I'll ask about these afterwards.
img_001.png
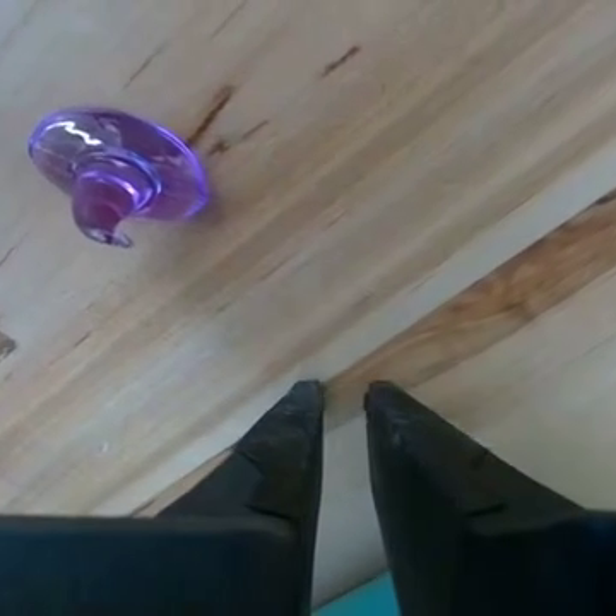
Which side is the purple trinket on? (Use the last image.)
left
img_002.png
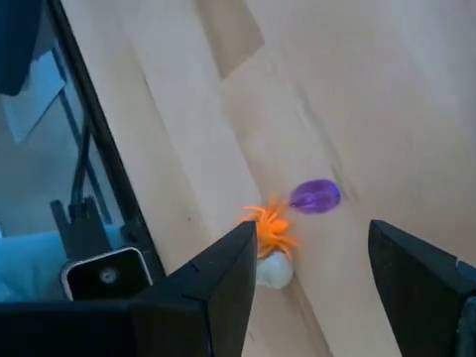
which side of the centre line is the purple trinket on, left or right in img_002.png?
right
